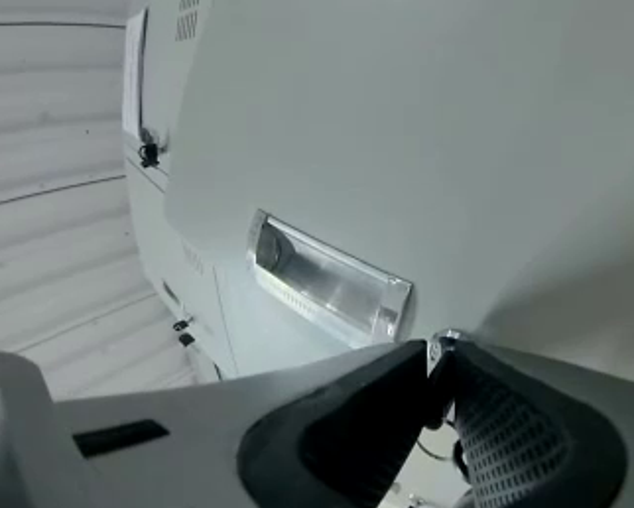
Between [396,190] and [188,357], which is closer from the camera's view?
[396,190]

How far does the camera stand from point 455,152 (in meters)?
0.113

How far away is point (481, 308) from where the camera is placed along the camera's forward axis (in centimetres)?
13.2

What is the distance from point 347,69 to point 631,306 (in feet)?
0.597

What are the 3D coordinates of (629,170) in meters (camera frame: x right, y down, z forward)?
(0.112, -0.027, 0.066)

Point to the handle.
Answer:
[325,268]

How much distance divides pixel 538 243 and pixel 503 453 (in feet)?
0.269

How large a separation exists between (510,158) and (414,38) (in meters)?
0.073

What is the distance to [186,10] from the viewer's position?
11.47 inches

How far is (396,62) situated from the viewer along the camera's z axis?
120 millimetres

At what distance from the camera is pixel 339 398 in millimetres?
75

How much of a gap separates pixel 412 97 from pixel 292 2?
116 mm

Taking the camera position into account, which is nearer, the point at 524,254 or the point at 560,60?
the point at 560,60

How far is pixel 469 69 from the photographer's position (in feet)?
0.316

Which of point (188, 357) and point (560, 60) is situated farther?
point (188, 357)

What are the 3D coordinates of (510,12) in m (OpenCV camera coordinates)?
(0.069, -0.096, 0.076)

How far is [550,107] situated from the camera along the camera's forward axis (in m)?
0.079

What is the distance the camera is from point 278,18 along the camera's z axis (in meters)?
0.172
